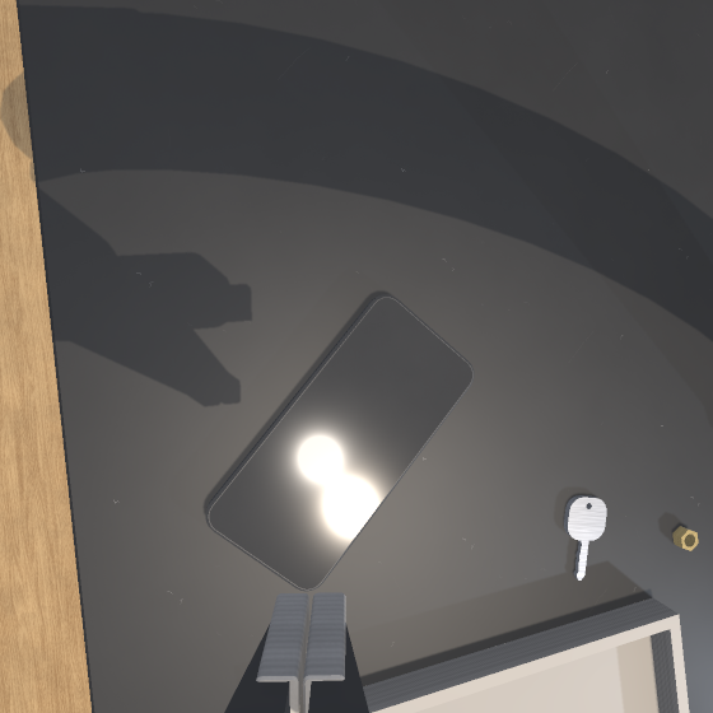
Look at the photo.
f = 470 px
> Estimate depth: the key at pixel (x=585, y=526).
~29.7 cm
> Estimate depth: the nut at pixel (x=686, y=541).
~31.6 cm
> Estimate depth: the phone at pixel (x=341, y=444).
~25.7 cm
